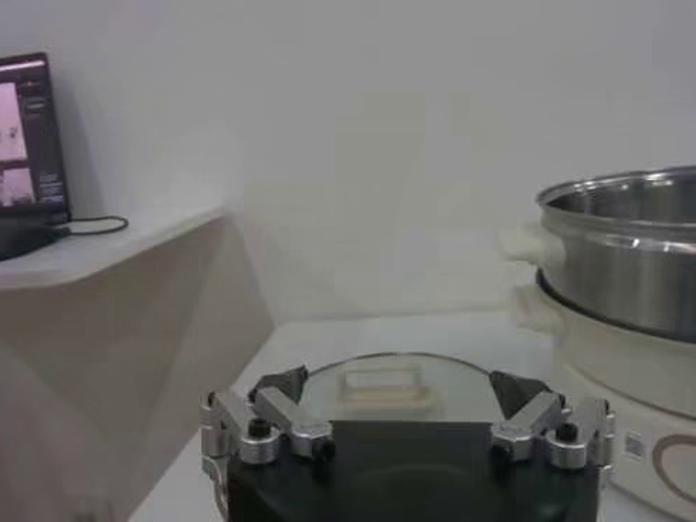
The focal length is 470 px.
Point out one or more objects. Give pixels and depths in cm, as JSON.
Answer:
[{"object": "cover", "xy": [383, 380], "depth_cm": 54.8}]

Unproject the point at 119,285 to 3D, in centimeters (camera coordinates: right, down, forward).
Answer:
(-40.9, 4.5, 86.7)

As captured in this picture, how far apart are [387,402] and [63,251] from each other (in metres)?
0.402

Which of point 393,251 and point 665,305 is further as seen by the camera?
point 393,251

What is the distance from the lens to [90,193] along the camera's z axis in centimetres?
85.4

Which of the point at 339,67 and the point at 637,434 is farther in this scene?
the point at 339,67

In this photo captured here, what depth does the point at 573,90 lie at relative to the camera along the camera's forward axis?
642 mm

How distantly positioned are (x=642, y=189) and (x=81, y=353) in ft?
3.152

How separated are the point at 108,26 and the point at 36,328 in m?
0.565

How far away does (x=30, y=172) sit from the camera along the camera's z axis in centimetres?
82.4

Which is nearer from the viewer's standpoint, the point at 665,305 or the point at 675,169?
the point at 665,305

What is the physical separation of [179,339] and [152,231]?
1.009ft

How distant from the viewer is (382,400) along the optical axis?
48.9 cm

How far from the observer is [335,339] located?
2.297 feet

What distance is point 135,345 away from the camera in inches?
34.81

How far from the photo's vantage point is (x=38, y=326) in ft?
3.028

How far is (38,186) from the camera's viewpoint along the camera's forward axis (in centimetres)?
82.3

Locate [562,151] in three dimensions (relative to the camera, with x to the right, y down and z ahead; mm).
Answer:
(313, -160, 663)
